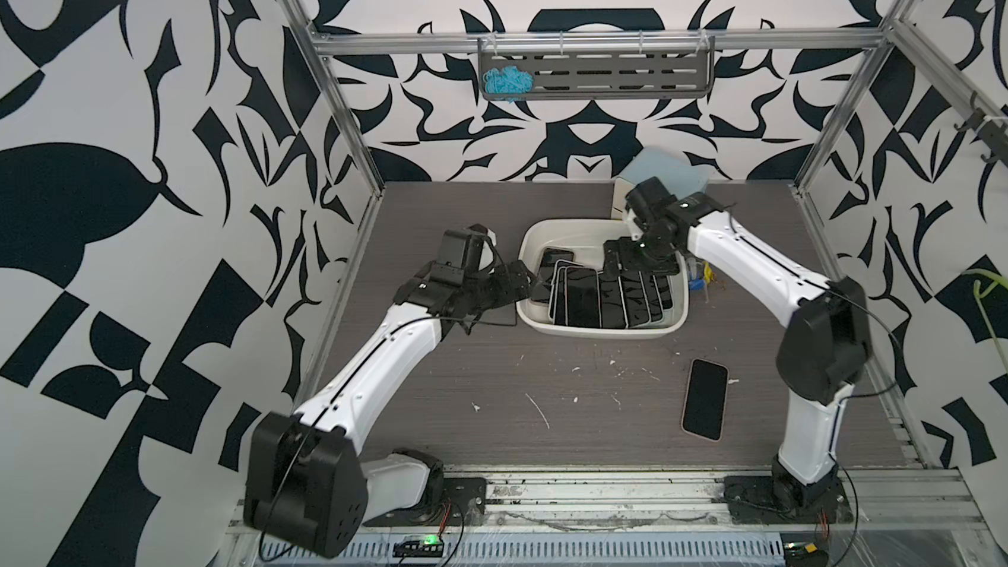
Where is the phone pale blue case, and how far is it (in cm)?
(640, 307), 95.2 cm
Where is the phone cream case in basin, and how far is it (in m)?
(580, 311), 0.934 m
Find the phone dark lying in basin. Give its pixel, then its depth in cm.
(541, 281), 100.9 cm
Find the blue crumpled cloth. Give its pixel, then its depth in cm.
(509, 83), 92.2 cm
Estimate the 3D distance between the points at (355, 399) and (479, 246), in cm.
27.4
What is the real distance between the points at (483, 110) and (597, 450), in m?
0.79
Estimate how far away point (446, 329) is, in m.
0.59
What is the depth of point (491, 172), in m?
1.23
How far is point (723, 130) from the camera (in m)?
1.14
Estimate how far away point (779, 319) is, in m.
0.54
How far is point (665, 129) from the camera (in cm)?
114.2
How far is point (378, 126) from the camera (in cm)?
112.4
